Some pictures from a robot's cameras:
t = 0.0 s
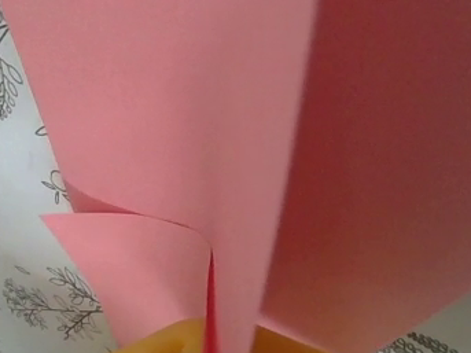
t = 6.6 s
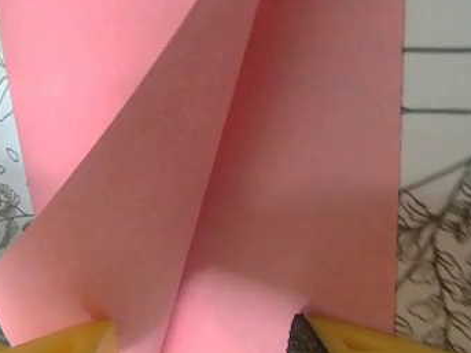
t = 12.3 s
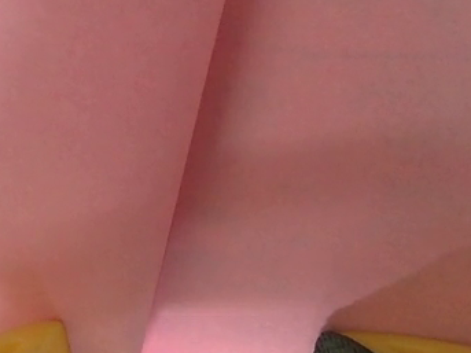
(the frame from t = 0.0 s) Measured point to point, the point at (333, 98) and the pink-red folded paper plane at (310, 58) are 0.6 centimetres apart.
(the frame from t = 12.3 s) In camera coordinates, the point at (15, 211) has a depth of 8.8 centimetres.
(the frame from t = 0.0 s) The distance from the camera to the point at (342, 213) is 8.2 centimetres.
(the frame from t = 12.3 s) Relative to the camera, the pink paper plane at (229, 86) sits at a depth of 7.9 centimetres.
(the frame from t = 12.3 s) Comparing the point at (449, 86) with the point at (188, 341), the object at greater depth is the point at (188, 341).
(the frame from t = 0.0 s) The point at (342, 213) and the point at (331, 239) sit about 0.5 centimetres from each other.
